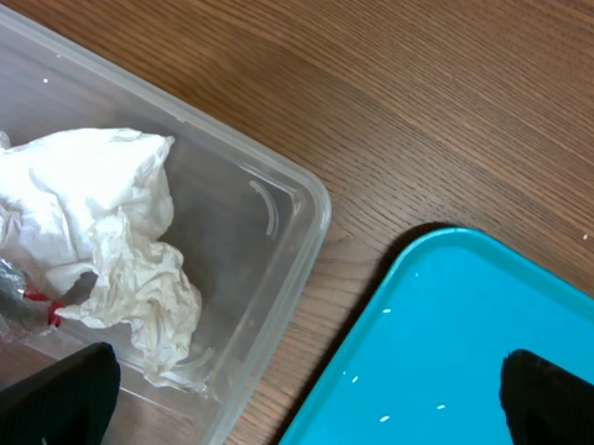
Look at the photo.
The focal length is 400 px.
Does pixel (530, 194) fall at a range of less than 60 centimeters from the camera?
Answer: Yes
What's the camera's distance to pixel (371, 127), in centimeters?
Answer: Approx. 27.9 centimeters
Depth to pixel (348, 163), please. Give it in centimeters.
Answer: Approx. 28.1 centimeters
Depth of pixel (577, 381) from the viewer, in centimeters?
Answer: Approx. 7.3 centimeters
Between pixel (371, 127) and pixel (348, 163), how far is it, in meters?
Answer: Approx. 0.030 meters
